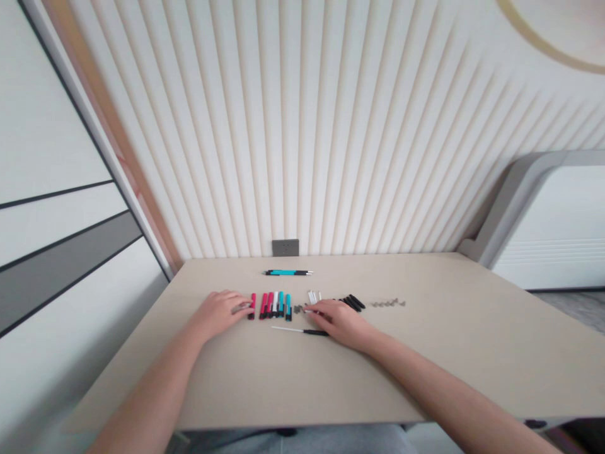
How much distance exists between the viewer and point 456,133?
20.39 inches

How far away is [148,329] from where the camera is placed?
0.400 m

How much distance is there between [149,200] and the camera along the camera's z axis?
498mm

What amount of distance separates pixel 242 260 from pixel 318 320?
1.202 feet

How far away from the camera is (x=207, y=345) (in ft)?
1.167

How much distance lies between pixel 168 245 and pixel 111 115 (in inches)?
17.95

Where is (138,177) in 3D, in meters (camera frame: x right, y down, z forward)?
(-0.415, -0.166, 0.453)

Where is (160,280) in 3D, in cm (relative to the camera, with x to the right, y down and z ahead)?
(-46.7, 23.4, 60.9)

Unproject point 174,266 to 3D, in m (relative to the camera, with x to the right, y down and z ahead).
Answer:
(-0.446, 0.185, 0.651)

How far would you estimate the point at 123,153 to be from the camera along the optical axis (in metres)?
0.410

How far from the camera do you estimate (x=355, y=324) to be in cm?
37.6

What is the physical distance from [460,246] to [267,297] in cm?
70.9

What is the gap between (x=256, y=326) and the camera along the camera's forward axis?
41.2 centimetres

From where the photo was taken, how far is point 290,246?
0.666 meters

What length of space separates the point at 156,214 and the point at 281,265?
1.382 ft

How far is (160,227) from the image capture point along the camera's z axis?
21.96 inches
